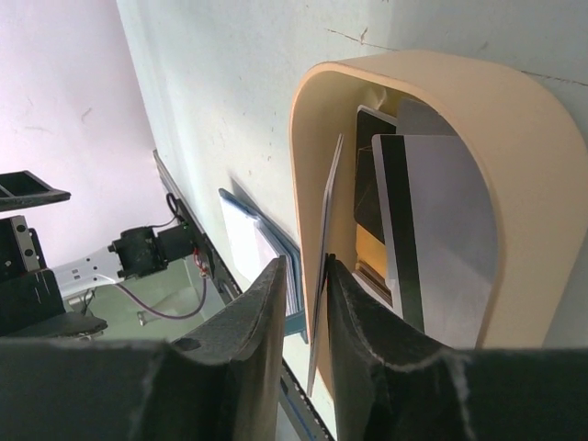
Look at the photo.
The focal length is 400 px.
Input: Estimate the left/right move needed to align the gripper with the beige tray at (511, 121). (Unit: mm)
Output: 49 to the right
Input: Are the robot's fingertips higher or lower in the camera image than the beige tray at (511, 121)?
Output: lower
